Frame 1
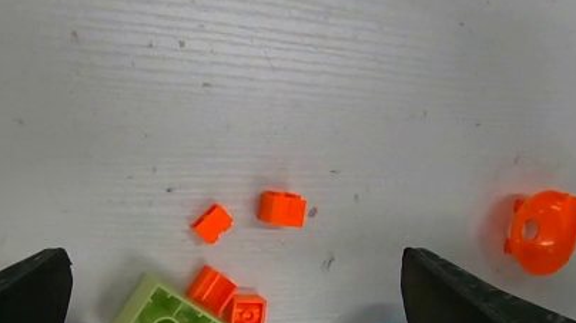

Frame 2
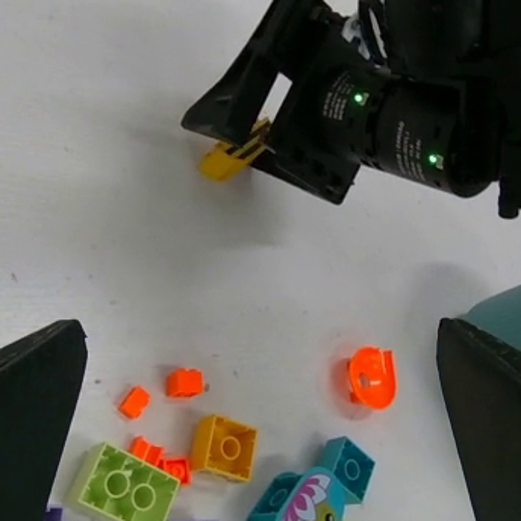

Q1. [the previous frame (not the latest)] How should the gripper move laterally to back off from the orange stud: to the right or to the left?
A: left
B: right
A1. A

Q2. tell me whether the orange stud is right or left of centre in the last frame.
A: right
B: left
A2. A

